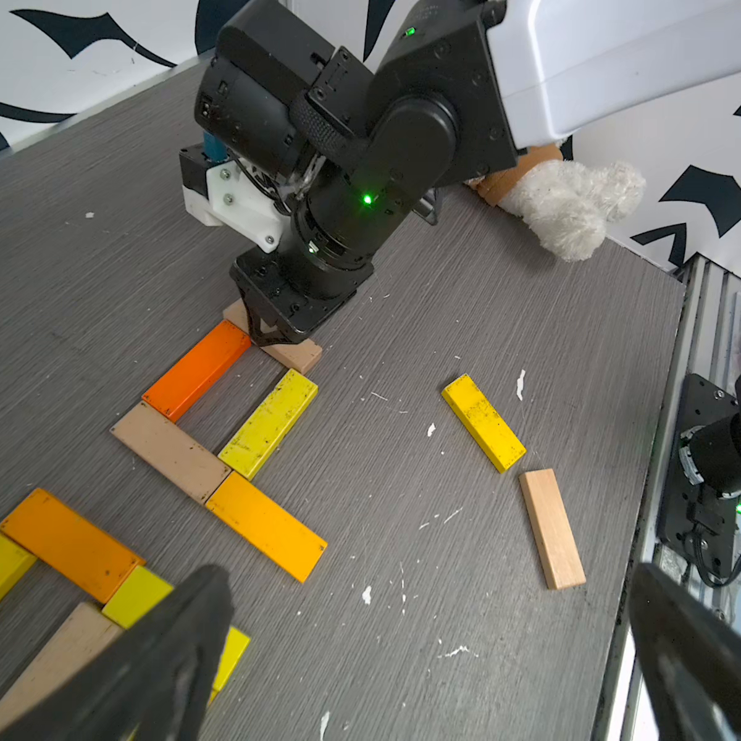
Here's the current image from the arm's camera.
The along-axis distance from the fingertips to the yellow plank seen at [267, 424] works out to 8.6 in.
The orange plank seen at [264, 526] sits 9.9 in from the gripper's fingertips.
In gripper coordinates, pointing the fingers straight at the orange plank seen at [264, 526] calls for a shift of 4.5 in left and 6.2 in down.
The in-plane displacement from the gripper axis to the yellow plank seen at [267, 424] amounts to 4.9 in left and 4.4 in down.
